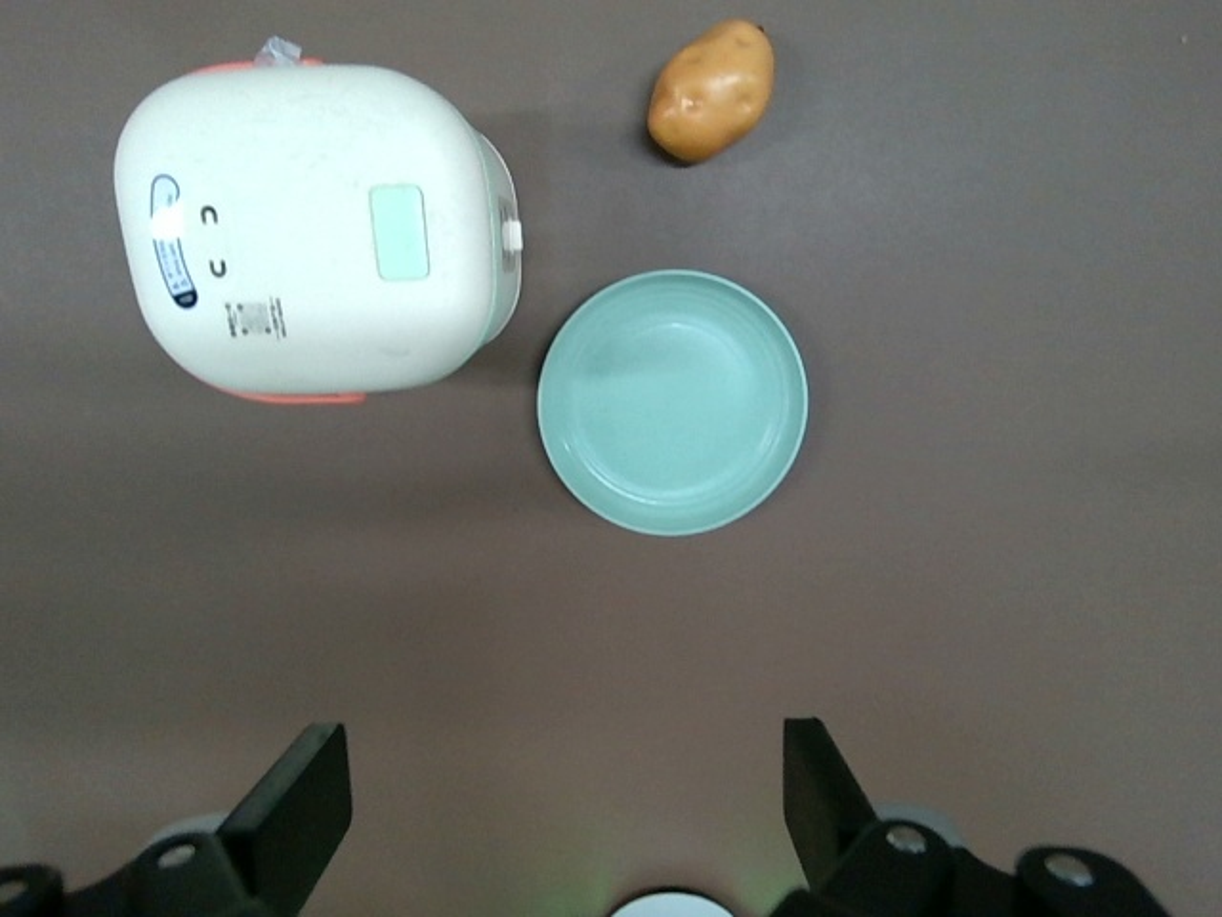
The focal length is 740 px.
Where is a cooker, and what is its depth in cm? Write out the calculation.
Location: (306, 230)
Edge pixels: (317, 65), (317, 400)
Span in the image = 400 - 65 = 335 px
Physical span: about 16.5 cm
Depth = focal length * physical span / span in the image = 740 * 16.5 / 335 = 36.4 cm
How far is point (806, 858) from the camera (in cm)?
11.9
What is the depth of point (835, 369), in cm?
55.3
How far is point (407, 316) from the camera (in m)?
0.370
